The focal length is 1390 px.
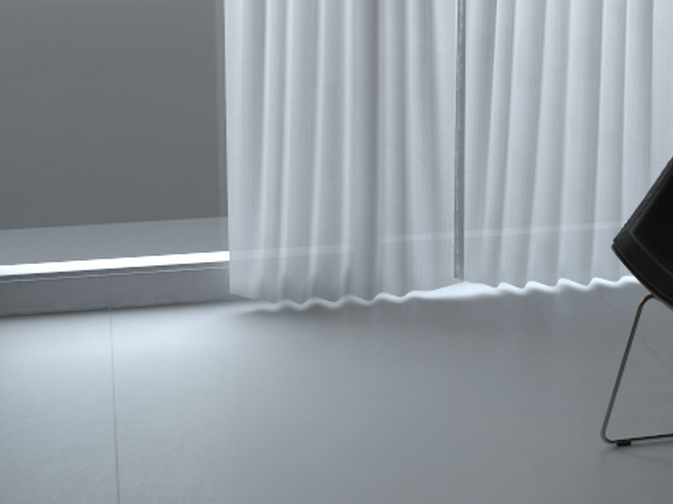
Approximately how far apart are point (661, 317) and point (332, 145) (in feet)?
3.14

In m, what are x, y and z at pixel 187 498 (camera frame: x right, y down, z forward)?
(-0.29, 0.47, 2.81)

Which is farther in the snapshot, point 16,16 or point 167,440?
point 16,16

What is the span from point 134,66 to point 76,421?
947 mm

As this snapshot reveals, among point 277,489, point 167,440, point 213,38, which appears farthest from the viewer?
point 213,38

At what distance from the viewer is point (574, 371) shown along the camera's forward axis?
334cm

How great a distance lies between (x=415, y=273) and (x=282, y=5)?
32.7 inches

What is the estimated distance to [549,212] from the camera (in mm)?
3756

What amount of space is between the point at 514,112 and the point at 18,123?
1.30 m

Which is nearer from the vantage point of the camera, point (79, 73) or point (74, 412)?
point (74, 412)

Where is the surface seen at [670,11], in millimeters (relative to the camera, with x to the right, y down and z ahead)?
(888, -634, 3631)

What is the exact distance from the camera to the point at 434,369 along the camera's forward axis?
132 inches

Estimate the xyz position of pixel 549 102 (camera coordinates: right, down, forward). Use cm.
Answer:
(57, -39, 367)

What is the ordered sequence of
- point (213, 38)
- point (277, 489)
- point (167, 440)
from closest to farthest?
point (277, 489) → point (167, 440) → point (213, 38)

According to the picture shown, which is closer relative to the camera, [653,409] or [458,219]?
[653,409]

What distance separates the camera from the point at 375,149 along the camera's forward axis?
3.58 metres

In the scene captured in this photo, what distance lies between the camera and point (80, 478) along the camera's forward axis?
114 inches

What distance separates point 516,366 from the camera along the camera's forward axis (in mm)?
3371

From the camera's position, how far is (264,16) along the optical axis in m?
3.42

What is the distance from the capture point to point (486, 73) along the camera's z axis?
3.56 meters

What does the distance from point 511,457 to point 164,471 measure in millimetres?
710

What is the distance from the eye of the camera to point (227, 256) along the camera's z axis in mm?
3759

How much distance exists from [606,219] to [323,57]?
3.00 ft
